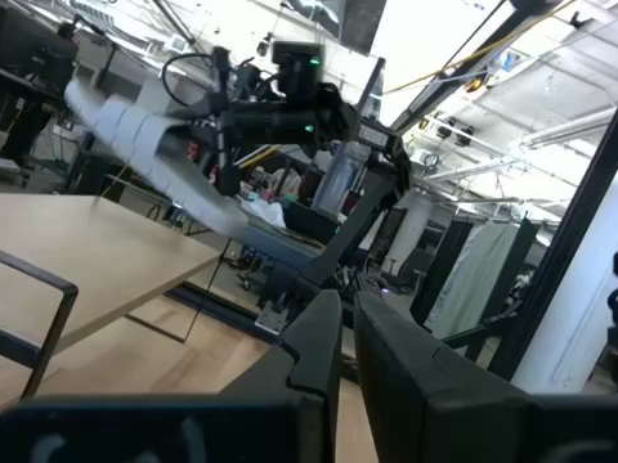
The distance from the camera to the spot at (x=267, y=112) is 0.52 metres.
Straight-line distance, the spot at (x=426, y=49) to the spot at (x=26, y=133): 3.59 metres.
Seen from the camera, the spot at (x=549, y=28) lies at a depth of 3.09 metres.
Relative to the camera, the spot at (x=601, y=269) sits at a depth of 3.28 metres.
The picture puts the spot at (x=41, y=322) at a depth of 0.21 metres.
